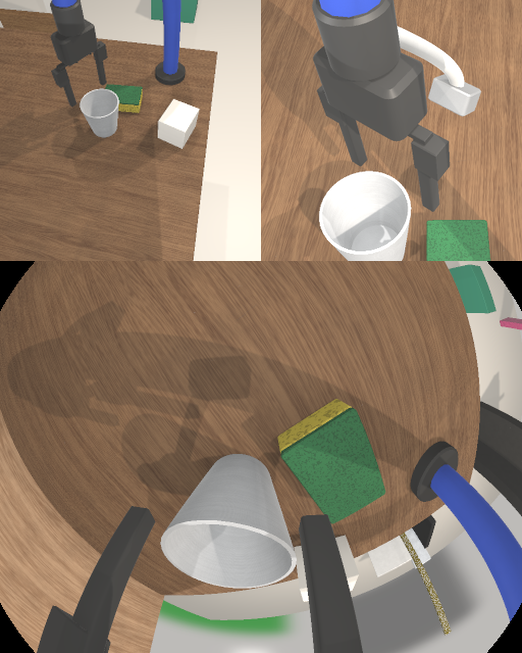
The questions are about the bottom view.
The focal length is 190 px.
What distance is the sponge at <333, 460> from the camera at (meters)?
0.136 meters
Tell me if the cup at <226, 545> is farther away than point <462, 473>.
no
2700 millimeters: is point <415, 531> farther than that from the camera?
no
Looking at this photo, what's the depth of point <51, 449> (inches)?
6.8 inches
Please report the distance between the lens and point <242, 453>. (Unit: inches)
6.9 inches
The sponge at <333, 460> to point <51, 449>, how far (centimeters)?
42.1 centimeters
